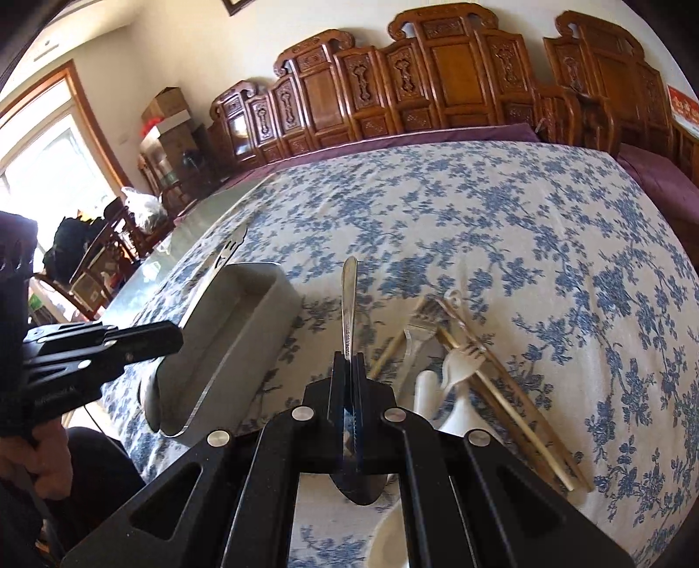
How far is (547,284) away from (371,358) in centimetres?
18.5

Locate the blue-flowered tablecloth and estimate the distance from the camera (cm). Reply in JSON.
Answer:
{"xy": [480, 209], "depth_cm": 31.8}

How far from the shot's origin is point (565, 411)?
0.132 m

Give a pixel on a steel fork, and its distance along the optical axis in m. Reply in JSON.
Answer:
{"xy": [421, 323], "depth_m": 0.232}

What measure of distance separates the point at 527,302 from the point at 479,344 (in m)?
0.070

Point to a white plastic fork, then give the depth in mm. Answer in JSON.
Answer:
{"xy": [465, 359], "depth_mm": 176}

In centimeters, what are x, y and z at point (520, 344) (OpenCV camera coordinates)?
(14.0, 4.0, 18.4)

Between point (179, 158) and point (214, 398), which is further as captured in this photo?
point (179, 158)

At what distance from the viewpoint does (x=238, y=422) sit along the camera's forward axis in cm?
21.5

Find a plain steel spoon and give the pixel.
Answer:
(349, 297)

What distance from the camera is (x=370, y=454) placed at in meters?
0.067

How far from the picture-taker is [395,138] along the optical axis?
3.401 ft

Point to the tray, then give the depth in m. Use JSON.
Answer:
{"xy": [261, 315], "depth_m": 0.240}

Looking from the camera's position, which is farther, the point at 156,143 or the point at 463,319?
the point at 156,143

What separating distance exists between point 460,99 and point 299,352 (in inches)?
48.28

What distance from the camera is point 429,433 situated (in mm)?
69

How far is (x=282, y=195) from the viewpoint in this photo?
23.40 inches

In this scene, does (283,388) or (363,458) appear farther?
(283,388)

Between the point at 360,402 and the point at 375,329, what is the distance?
16.0cm

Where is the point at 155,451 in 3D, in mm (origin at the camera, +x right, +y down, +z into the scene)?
(-224, 183, 213)

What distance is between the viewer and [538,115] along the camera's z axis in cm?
70.3

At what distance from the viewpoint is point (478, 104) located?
84.7 cm
